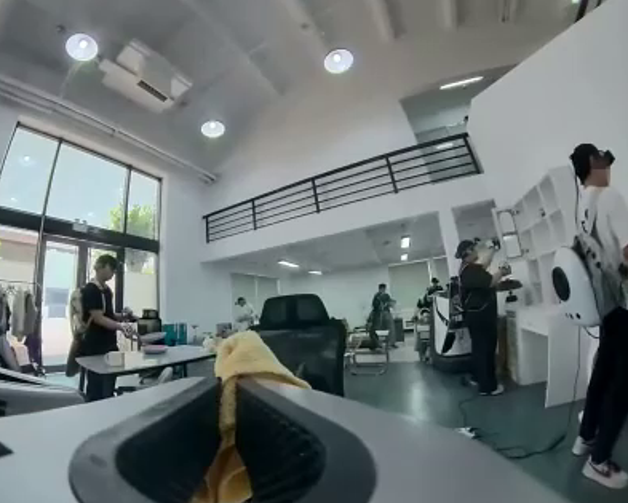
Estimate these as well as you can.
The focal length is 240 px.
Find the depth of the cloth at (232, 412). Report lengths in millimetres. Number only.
91
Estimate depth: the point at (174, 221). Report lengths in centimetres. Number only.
490.7
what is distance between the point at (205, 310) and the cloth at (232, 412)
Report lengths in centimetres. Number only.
584.5
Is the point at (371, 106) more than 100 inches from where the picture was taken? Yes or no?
Yes.
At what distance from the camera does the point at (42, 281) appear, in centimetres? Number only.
227.4
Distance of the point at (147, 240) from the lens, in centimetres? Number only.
438.1
